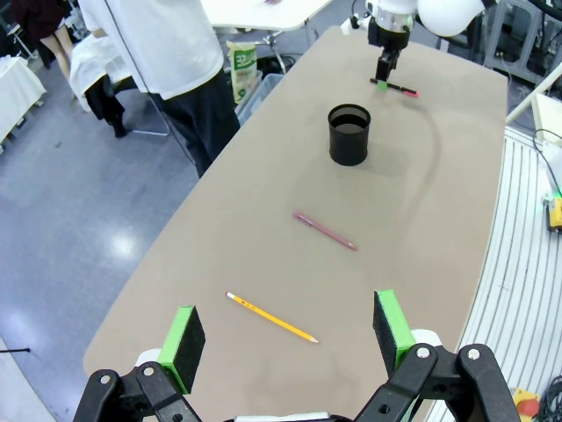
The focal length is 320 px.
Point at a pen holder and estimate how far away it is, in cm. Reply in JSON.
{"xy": [348, 119], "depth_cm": 62.2}
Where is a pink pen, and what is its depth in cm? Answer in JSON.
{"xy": [299, 215], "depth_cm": 60.8}
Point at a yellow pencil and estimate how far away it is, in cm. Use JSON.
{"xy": [234, 298], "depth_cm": 54.5}
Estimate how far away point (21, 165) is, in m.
2.448
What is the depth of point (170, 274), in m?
0.590
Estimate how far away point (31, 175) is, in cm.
232.4
